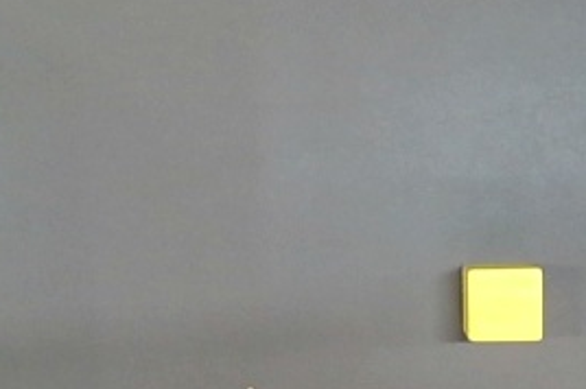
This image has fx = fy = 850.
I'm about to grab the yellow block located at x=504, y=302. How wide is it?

0.055 m

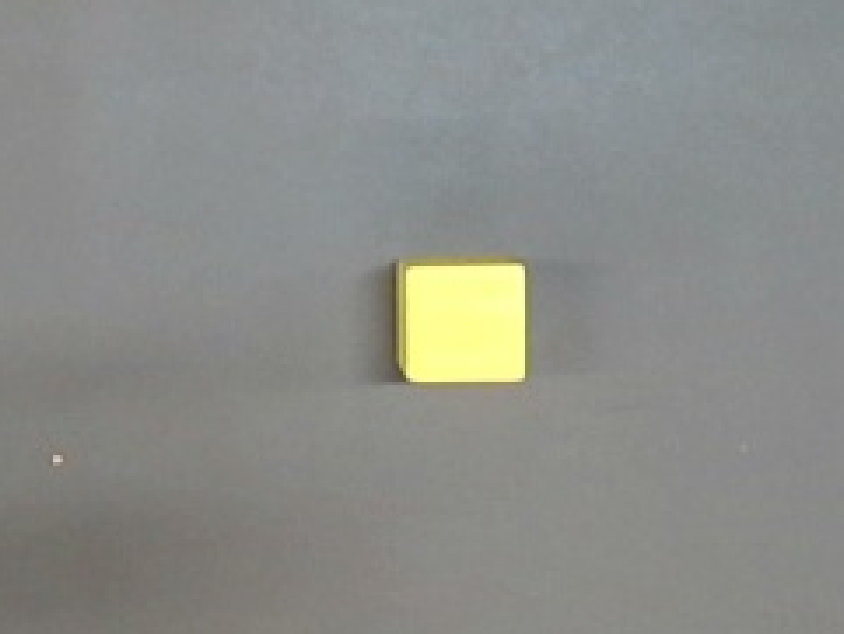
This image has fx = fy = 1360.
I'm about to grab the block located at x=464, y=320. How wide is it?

0.055 m

